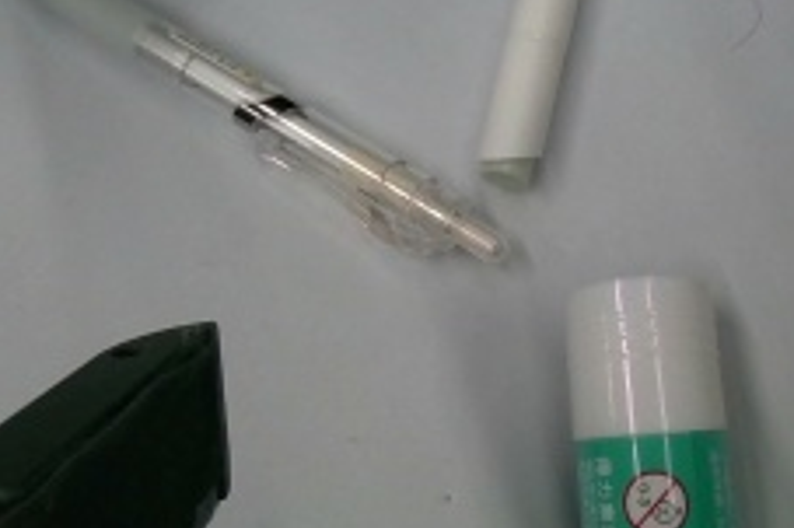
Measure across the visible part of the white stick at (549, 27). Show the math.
Real size: about 1.2 cm
Edges: (513, 18), (571, 33)
Size in the image = sqrt((571 - 513)^2 + (33 - 18)^2) = 60 px
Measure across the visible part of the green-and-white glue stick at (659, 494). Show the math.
Real size: about 2.5 cm
Edges: (577, 501), (734, 488)
Size in the image = sqrt((734 - 577)^2 + (501 - 488)^2) = 158 px
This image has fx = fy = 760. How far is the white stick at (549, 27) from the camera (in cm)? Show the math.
Depth = focal length * real size / size in the image = 760 * 1.2 / 60 = 15.2 cm
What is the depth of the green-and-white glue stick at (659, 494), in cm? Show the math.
Depth = focal length * real size / size in the image = 760 * 2.5 / 158 = 12.0 cm
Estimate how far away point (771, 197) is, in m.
0.147
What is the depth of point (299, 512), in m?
0.149
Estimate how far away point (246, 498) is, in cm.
15.1
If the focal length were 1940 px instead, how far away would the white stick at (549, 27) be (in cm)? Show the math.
Depth = focal length * real size / size in the image = 1940 * 1.2 / 60 = 38.8 cm
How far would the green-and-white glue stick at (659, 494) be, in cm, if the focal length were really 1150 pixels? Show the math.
Depth = focal length * real size / size in the image = 1150 * 2.5 / 158 = 18.2 cm
